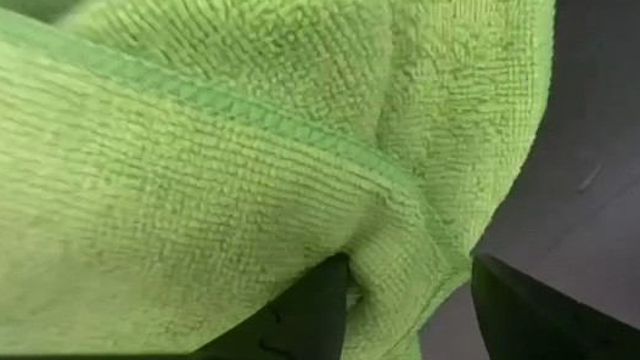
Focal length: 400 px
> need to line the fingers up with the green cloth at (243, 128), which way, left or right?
left
